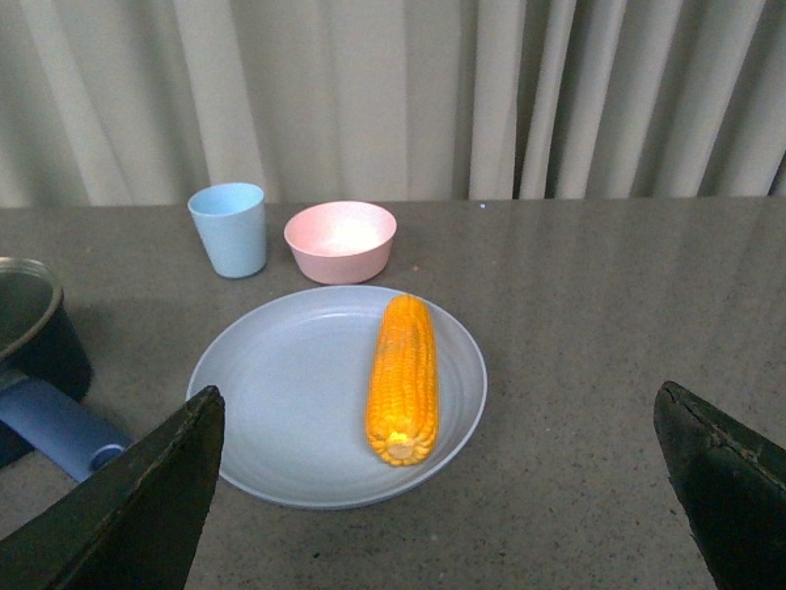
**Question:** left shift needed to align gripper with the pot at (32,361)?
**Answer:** yes

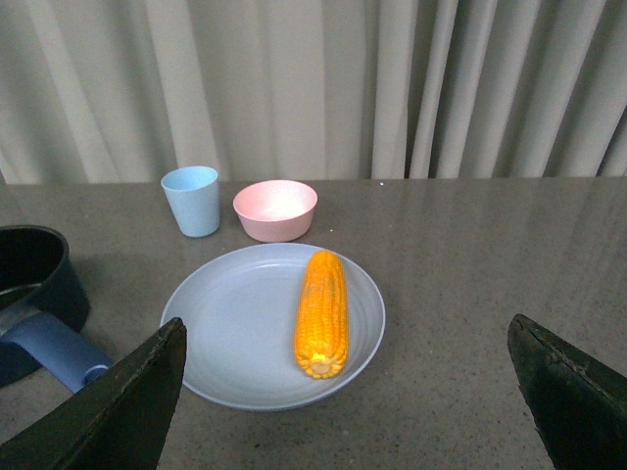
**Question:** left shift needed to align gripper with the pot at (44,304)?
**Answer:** yes

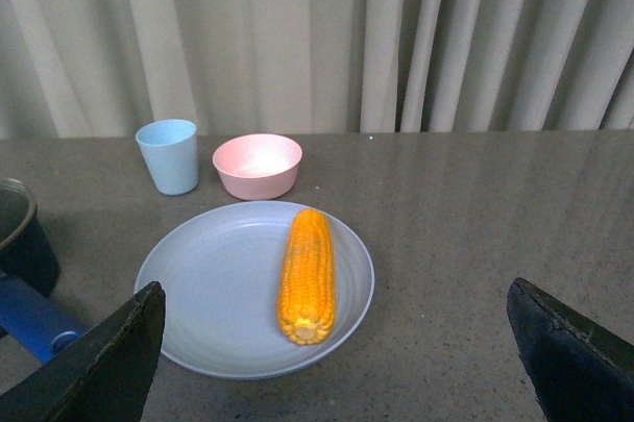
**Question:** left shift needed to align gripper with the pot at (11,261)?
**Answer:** yes

